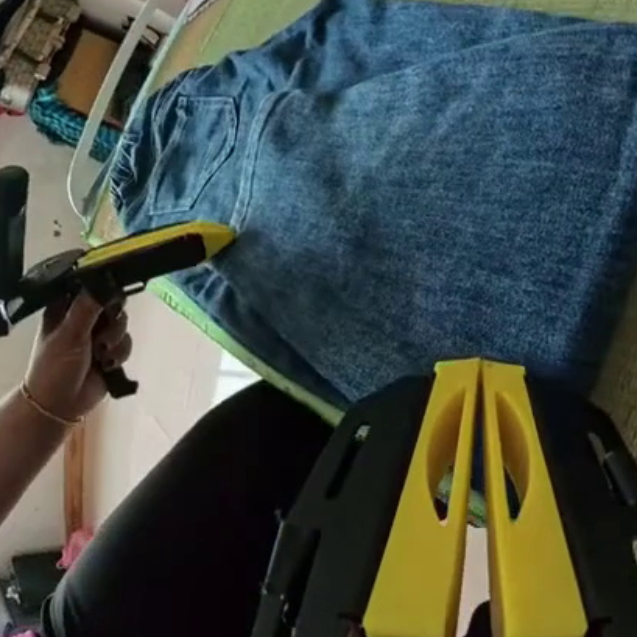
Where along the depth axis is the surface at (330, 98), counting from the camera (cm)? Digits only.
37
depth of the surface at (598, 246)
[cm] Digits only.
17
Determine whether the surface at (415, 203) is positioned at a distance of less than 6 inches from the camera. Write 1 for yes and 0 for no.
0
